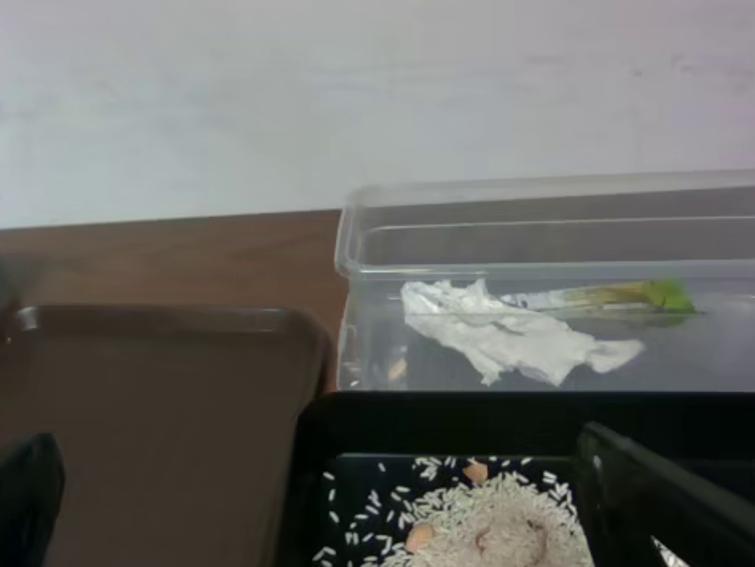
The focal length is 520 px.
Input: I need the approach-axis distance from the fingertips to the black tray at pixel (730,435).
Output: About 14.0 cm
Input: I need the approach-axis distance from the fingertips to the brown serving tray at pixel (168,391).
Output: About 22.7 cm
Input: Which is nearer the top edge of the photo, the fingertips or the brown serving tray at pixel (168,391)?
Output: The brown serving tray at pixel (168,391)
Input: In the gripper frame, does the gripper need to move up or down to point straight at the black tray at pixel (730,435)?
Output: Down
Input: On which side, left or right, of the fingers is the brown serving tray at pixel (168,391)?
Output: Left
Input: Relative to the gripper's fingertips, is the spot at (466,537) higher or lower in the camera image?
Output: Lower
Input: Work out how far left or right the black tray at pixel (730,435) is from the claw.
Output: Right 22.1 cm
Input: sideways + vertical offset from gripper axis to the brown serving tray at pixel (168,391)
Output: Left 9.9 cm, down 14.8 cm
